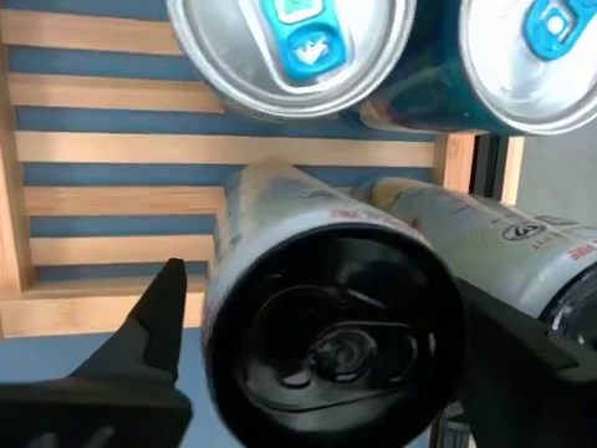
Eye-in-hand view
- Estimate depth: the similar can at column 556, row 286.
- ~8.6 centimetres
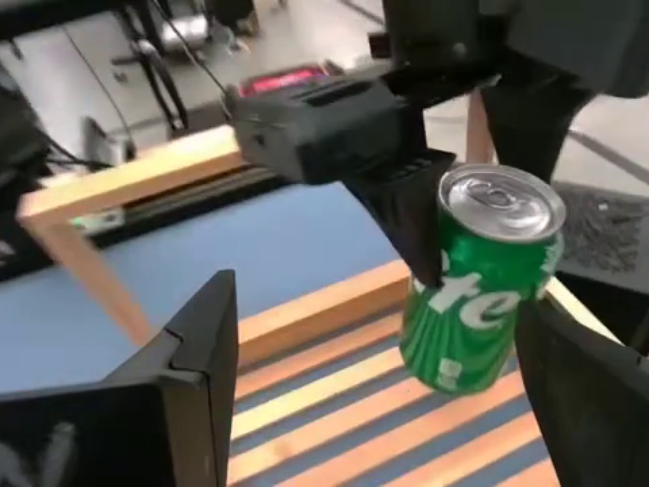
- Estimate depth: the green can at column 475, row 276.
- ~17.9 centimetres
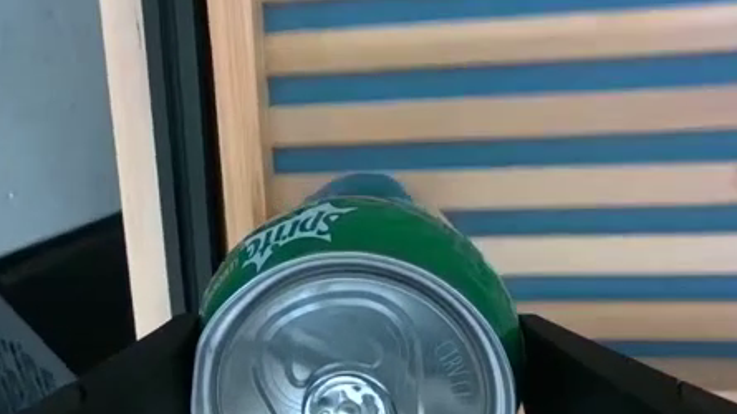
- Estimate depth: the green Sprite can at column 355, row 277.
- ~8.3 centimetres
